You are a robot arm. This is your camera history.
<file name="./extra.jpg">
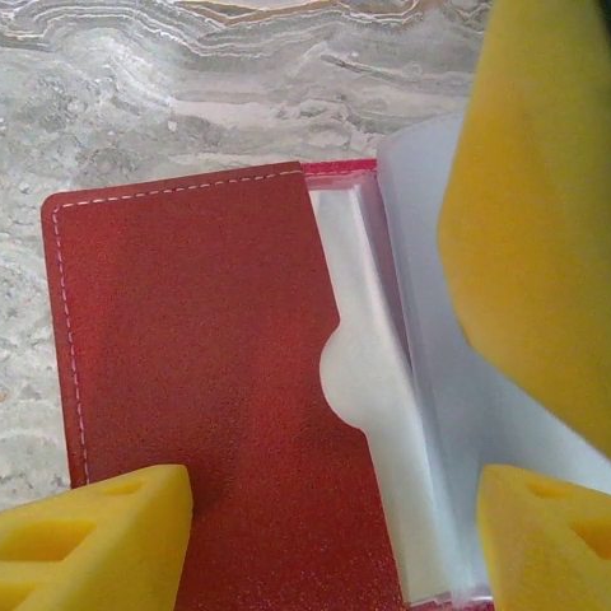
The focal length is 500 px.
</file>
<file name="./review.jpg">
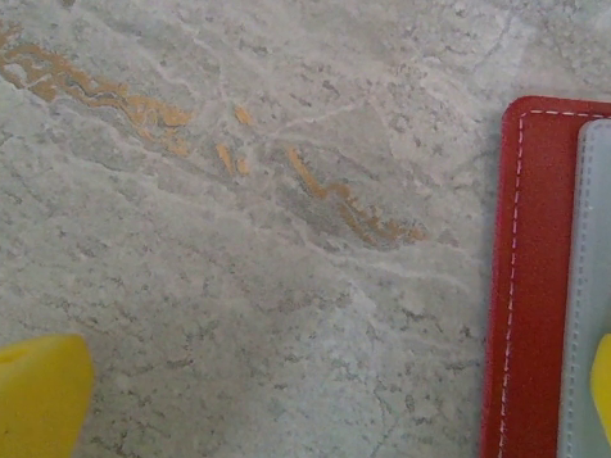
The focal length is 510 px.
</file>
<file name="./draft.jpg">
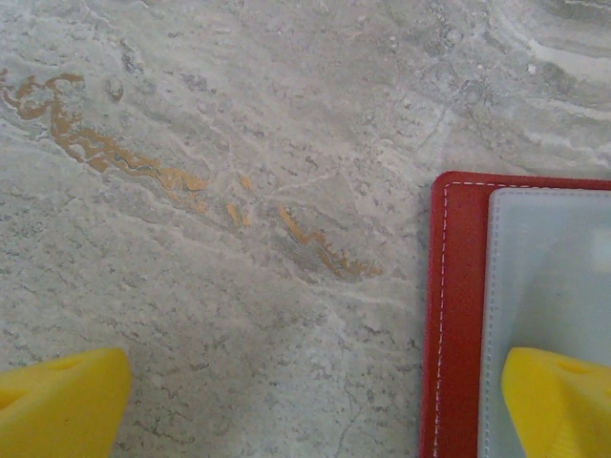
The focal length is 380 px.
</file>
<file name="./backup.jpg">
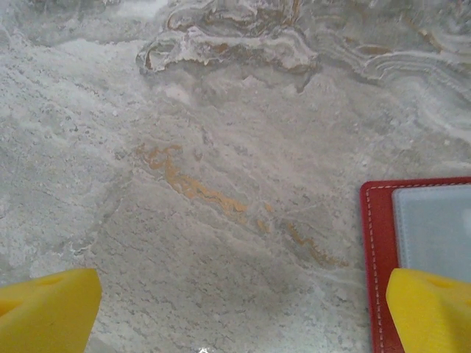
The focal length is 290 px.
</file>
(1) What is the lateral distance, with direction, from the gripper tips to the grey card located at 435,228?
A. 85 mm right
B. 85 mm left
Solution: A
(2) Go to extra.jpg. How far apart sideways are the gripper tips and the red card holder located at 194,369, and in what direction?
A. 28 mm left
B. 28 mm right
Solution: A
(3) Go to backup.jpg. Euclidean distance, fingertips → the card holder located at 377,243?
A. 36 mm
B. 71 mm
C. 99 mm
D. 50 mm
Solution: B
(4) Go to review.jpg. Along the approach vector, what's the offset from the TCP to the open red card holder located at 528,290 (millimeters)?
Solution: 12 mm
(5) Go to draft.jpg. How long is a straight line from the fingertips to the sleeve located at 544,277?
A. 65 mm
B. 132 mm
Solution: A
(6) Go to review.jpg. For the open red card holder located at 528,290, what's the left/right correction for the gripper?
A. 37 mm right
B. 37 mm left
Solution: A
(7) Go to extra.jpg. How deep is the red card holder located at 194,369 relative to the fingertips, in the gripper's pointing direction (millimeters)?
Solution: 16 mm
